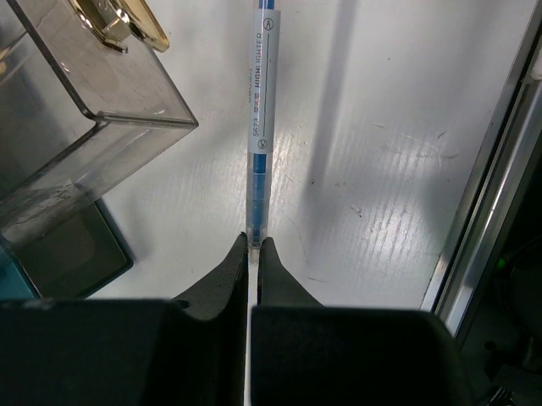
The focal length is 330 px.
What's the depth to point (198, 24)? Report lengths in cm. about 20.7 cm
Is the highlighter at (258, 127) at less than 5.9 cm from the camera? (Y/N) N
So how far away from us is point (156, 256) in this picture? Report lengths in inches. about 9.9 in
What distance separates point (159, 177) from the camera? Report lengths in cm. about 23.6 cm
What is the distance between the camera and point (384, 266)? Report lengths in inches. about 8.6 in
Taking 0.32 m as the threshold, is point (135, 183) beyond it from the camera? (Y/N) N
